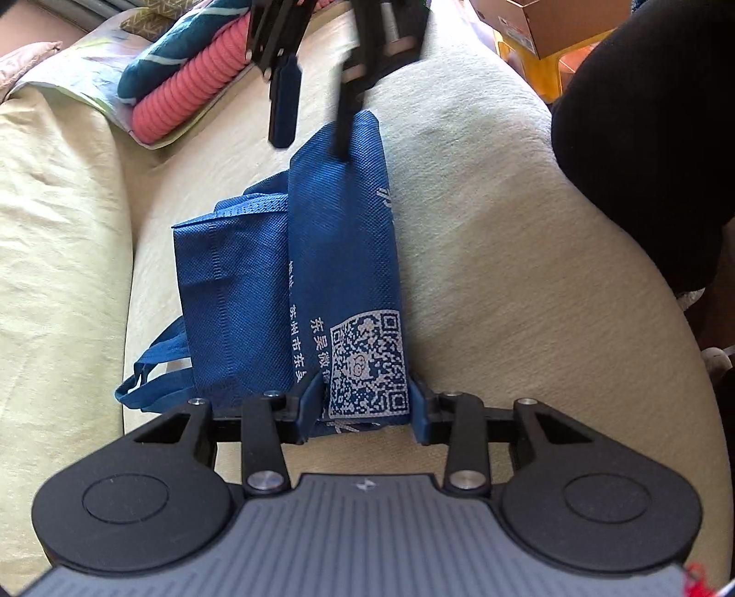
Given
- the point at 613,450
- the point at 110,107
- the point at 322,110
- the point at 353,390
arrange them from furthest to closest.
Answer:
the point at 110,107 > the point at 322,110 > the point at 353,390 > the point at 613,450

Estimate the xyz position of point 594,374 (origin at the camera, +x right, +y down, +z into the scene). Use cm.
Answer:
(9.5, 3.1, 12.0)

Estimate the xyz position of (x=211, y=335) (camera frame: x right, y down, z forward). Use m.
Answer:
(-0.089, 0.019, 0.177)

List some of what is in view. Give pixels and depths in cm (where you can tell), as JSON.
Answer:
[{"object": "white QR code", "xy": [368, 363], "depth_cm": 13.7}, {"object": "blue non-woven shopping bag", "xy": [294, 276]}]

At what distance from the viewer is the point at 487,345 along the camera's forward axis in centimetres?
14.8

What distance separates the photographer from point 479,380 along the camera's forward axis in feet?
0.477

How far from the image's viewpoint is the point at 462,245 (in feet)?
0.555

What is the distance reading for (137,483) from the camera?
2.00 inches

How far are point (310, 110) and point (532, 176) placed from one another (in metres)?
0.216

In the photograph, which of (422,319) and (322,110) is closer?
(422,319)

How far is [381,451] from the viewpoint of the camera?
15.9 centimetres

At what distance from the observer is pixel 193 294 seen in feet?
0.575

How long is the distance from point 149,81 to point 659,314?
0.816 m

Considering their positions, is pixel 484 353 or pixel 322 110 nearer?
pixel 484 353

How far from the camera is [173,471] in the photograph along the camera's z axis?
5.7 centimetres

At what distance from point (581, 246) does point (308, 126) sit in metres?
0.238

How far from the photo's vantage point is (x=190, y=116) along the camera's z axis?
1.760ft

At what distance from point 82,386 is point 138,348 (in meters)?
0.094
